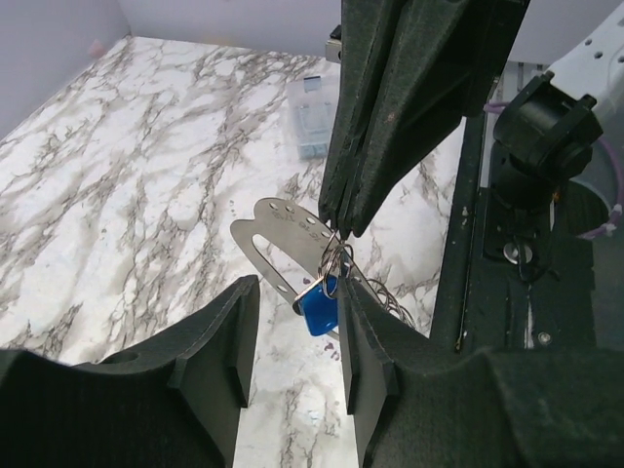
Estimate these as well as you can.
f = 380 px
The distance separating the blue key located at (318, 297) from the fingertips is 0.018 metres.
